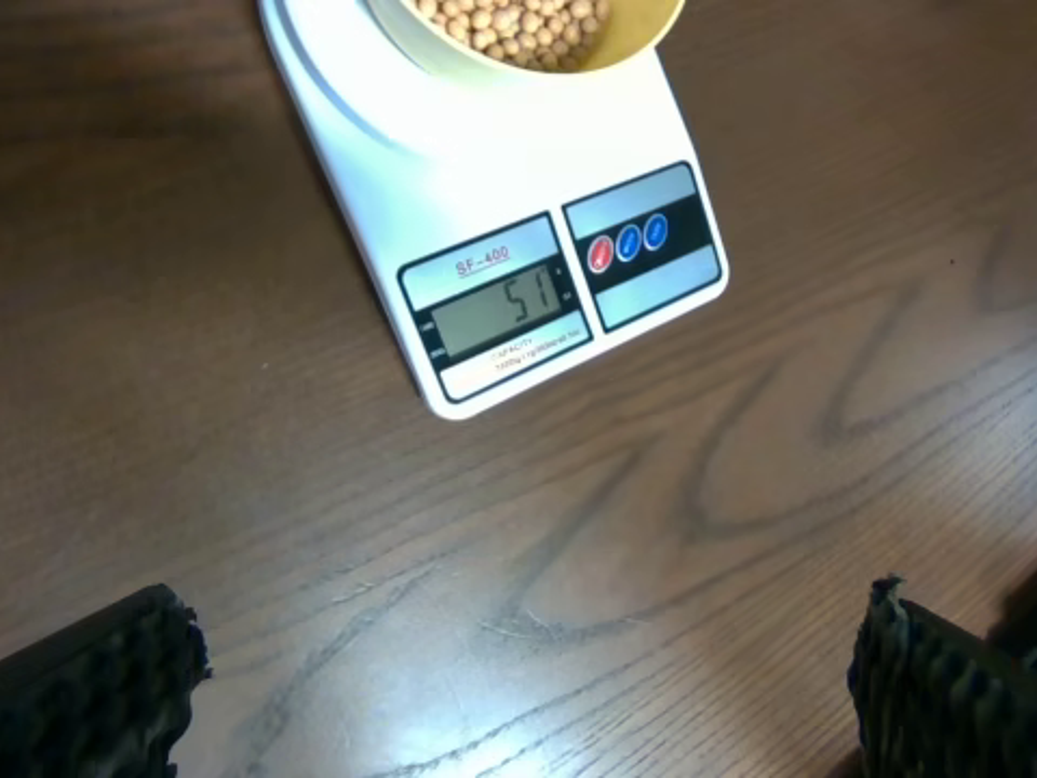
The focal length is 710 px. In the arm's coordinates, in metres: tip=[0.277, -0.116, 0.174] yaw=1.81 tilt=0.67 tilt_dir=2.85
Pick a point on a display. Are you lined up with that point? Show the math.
Display: pixel (519, 299)
Going straight down, the gripper lands at: (346, 523)
Offset right in the image ≈ 0.059 m
Offset up in the image ≈ 0.087 m
Image right, in the arm's axes = (cos(yaw), sin(yaw)) = (cos(1.81), sin(1.81)) = (-0.237, 0.972)
Image up, in the arm's axes = (-sin(yaw), cos(yaw)) = (-0.972, -0.237)
Move = offset right · image right + offset up · image up = 0.059 · (-0.237, 0.972) + 0.087 · (-0.972, -0.237) = (-0.099, 0.037) m
Target = tip + move = (0.277, -0.116) + (-0.099, 0.037) = (0.178, -0.079) m
Distance to move = √((-0.099)² + 0.037²) = 0.106 m
Lined up (within 0.02 m)? 0.106 ≥ 0.02, so no
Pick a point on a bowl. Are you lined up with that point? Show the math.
Bowl: pixel (640, 33)
Going straight down, the gripper lands at: (346, 523)
Offset right in the image ≈ 0.081 m
Offset up in the image ≈ 0.172 m
Image right, in the arm's axes = (cos(yaw), sin(yaw)) = (cos(1.81), sin(1.81)) = (-0.237, 0.972)
Image up, in the arm's axes = (-sin(yaw), cos(yaw)) = (-0.972, -0.237)
Move = offset right · image right + offset up · image up = 0.081 · (-0.237, 0.972) + 0.172 · (-0.972, -0.237) = (-0.186, 0.038) m
Target = tip + move = (0.277, -0.116) + (-0.186, 0.038) = (0.091, -0.078) m
Distance to move = √((-0.186)² + 0.038²) = 0.190 m
Lined up (within 0.02 m)? 0.190 ≥ 0.02, so no
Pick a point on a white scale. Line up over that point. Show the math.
White scale: pixel (523, 202)
Going straight down, the gripper lands at: (346, 523)
Offset right in the image ≈ 0.058 m
Offset up in the image ≈ 0.125 m
Image right, in the arm's axes = (cos(yaw), sin(yaw)) = (cos(1.81), sin(1.81)) = (-0.237, 0.972)
Image up, in the arm's axes = (-sin(yaw), cos(yaw)) = (-0.972, -0.237)
Move = offset right · image right + offset up · image up = 0.058 · (-0.237, 0.972) + 0.125 · (-0.972, -0.237) = (-0.135, 0.027) m
Target = tip + move = (0.277, -0.116) + (-0.135, 0.027) = (0.142, -0.089) m
Distance to move = √((-0.135)² + 0.027²) = 0.138 m
Lined up before moving (within 0.02 m)? 0.138 ≥ 0.02, so no
